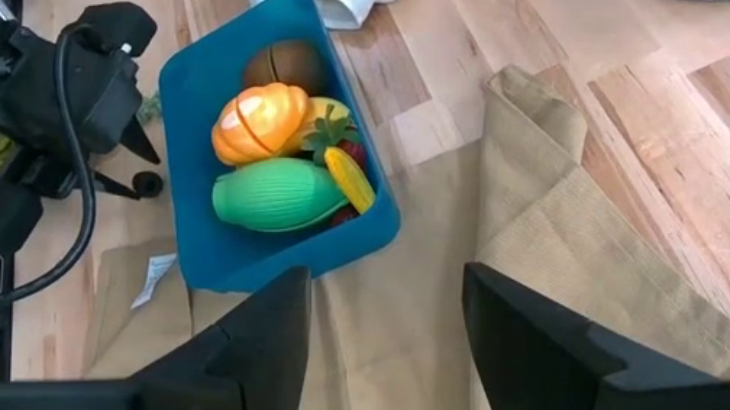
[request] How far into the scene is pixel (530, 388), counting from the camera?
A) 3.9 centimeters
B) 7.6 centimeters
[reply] B)
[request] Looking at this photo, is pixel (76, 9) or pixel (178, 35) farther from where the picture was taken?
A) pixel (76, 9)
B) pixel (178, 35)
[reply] A)
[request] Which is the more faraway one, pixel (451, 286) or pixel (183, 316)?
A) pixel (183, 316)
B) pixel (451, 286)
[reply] A)
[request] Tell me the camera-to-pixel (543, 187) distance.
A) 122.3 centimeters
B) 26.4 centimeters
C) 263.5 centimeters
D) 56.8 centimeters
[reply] B)
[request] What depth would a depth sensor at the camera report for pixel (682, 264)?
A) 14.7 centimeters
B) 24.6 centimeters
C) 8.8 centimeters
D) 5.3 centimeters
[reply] B)
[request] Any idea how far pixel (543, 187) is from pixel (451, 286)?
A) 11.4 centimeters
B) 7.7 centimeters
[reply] B)
